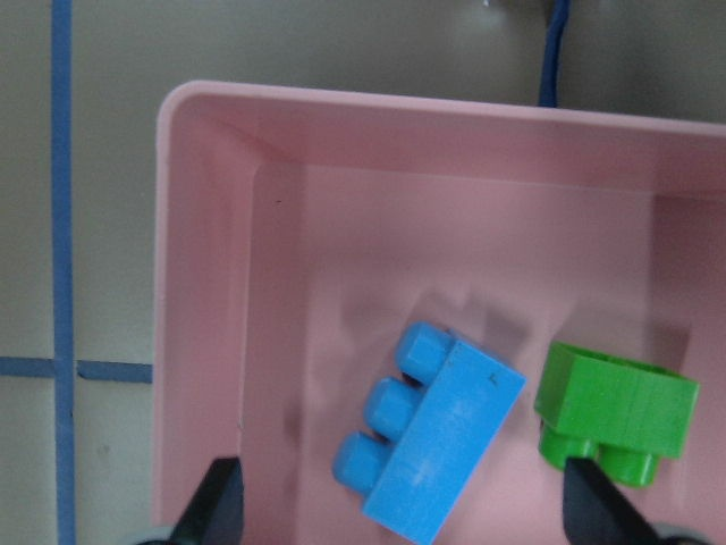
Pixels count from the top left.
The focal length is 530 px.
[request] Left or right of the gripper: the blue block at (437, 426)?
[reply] right
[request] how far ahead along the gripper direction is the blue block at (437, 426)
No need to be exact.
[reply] 9cm
